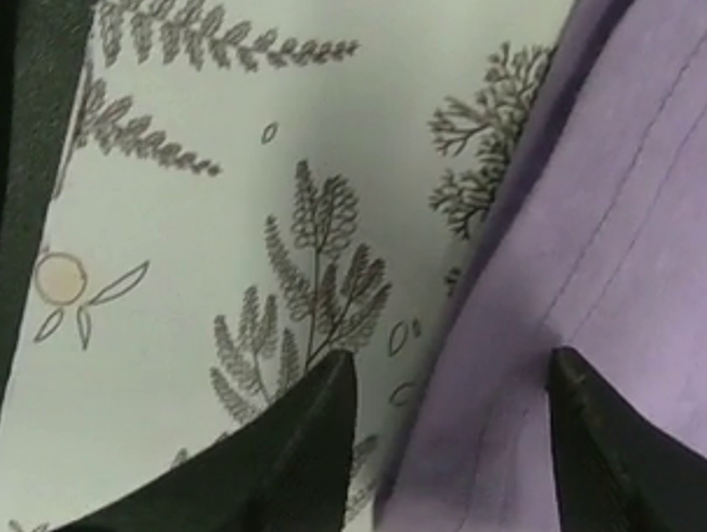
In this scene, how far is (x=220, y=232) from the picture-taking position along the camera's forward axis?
0.481 feet

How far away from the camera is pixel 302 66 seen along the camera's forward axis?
0.14 meters

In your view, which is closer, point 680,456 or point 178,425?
point 680,456

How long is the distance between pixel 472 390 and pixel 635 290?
0.104 feet

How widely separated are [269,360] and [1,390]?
4.4 centimetres

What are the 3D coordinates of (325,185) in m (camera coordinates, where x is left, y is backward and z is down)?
(0.004, -0.144, -0.013)

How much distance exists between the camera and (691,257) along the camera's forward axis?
14.7 cm

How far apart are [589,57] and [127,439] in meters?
0.10

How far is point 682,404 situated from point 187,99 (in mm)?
97

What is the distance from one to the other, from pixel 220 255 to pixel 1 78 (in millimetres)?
41

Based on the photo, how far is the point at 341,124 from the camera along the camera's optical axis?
0.14m

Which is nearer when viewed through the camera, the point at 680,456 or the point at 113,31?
the point at 680,456

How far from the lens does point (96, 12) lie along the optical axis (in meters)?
0.14

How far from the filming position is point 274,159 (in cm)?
14.3

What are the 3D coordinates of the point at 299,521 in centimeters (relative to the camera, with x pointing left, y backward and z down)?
(0.5, -9.9, 2.7)

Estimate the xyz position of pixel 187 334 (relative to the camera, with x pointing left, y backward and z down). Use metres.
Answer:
(0.026, -0.153, 0.011)

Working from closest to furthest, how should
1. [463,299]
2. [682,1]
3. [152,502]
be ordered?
[152,502] → [682,1] → [463,299]

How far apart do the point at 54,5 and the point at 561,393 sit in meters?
0.09

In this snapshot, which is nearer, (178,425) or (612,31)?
(612,31)

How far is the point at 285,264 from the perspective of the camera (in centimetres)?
14.8

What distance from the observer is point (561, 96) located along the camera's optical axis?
5.47 inches

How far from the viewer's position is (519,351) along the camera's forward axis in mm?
149

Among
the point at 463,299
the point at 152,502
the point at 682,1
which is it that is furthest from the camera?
the point at 463,299
